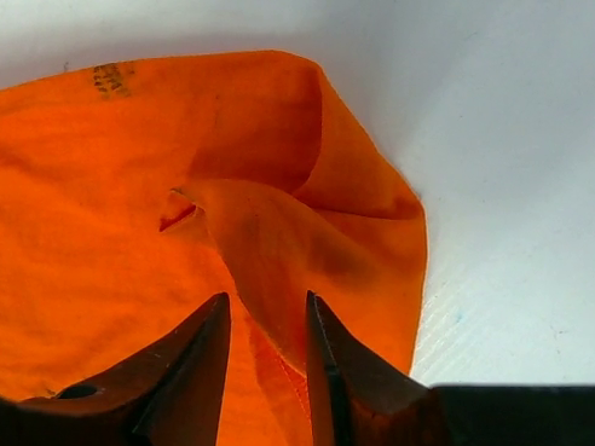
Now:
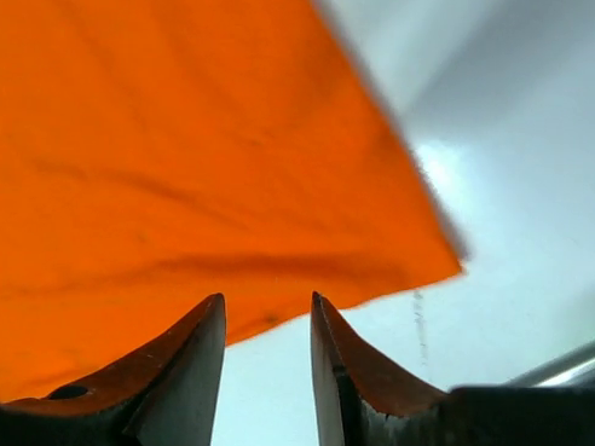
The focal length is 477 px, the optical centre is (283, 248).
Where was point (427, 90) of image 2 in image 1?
hidden
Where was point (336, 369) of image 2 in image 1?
on the gripper
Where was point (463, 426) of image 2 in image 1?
on the gripper
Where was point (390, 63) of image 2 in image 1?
hidden
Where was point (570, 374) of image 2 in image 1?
out of view
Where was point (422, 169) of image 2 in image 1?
out of view
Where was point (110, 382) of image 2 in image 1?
on the gripper
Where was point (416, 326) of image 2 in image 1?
out of view
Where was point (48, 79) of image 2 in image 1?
out of view
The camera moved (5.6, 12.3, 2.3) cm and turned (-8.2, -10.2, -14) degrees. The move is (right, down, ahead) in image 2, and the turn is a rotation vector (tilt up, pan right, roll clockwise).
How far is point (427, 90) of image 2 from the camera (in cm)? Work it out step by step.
Match in image 1: hidden, so can't triangulate
Depth ≈ 17.6 cm
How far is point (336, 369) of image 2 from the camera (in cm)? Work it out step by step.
Match in image 1: it moves with the camera, so can't triangulate
Depth ≈ 9.0 cm
